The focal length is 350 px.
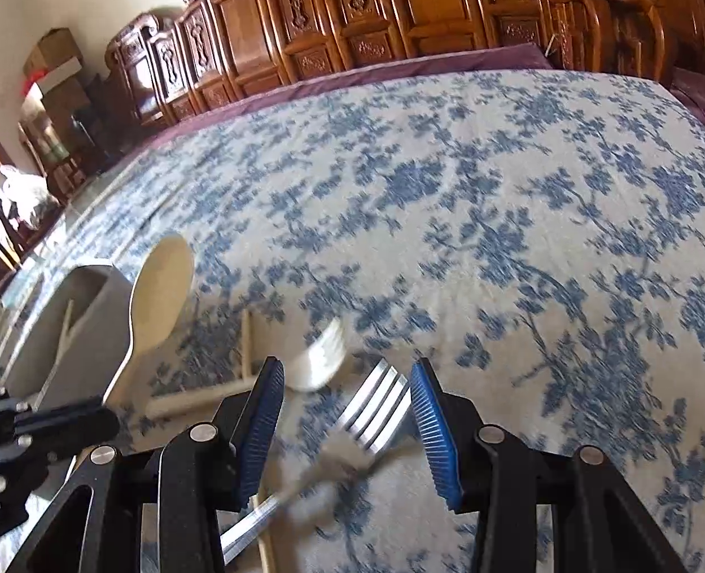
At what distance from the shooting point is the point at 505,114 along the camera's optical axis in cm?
30.4

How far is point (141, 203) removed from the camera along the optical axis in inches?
18.01

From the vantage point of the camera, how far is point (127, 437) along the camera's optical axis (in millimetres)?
185

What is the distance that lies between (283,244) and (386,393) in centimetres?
14.9

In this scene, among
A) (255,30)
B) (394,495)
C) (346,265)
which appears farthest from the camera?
(255,30)

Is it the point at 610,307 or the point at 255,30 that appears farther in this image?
the point at 255,30

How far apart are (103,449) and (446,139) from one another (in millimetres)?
331

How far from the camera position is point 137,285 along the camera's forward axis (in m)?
0.142

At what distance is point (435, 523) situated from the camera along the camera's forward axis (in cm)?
11.5

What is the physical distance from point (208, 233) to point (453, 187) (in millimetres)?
227

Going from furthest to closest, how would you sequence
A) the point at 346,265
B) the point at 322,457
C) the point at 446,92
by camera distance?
the point at 446,92, the point at 346,265, the point at 322,457

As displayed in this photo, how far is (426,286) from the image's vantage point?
19.6 centimetres

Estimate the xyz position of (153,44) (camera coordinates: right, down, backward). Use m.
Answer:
(-0.932, -1.139, -1.139)

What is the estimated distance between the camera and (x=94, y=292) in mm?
284

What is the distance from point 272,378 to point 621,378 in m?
0.154

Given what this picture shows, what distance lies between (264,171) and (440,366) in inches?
11.70

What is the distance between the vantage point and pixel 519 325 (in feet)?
0.530

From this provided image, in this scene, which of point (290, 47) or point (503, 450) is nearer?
point (503, 450)

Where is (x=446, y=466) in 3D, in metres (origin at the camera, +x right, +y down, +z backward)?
(0.022, 0.043, -0.073)

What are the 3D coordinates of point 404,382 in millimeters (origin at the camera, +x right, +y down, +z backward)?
(25, 46, -163)

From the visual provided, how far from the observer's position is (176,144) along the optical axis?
621 millimetres

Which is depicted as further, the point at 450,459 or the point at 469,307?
the point at 469,307

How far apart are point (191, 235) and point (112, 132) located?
179.4 cm
